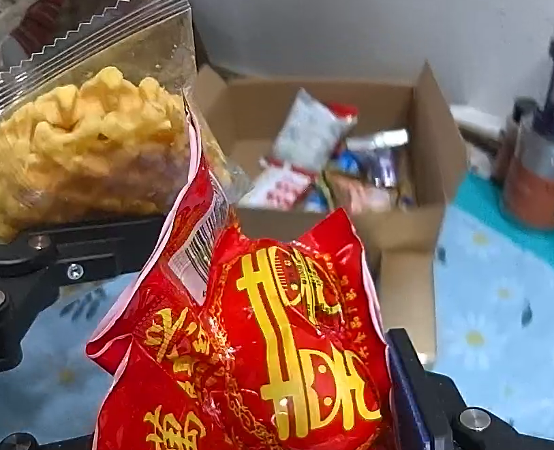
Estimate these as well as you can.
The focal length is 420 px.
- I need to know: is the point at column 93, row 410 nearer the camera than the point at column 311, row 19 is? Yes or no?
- Yes.
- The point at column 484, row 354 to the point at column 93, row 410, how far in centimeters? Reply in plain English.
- Looks like 30.7 centimeters.
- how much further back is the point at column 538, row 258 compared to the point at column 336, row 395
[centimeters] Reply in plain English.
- Just about 27.4 centimeters.
